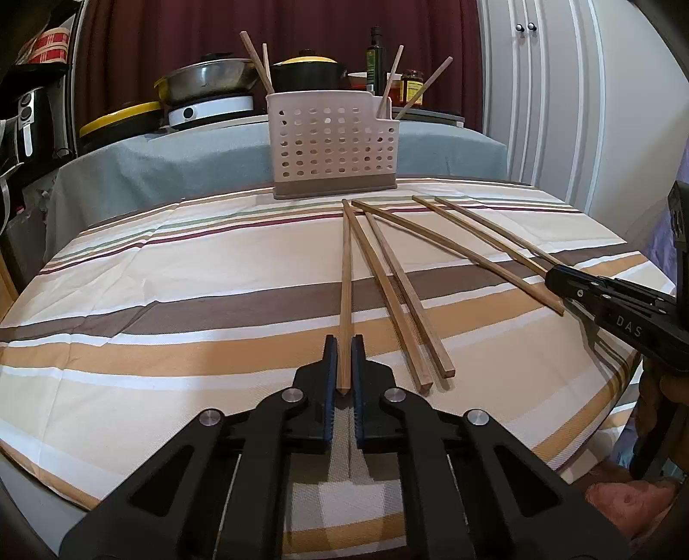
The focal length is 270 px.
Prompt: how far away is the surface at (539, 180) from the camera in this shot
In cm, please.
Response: Around 76.3 centimeters.

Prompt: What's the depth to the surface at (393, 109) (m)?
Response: Around 0.564 meters.

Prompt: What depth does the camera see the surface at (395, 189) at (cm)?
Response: Around 38.2 centimeters.

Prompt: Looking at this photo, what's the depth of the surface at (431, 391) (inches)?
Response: Around 4.4 inches.

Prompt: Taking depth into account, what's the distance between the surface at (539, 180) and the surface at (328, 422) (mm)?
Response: Around 1105 millimeters.

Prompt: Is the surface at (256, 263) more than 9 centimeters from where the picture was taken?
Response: Yes.

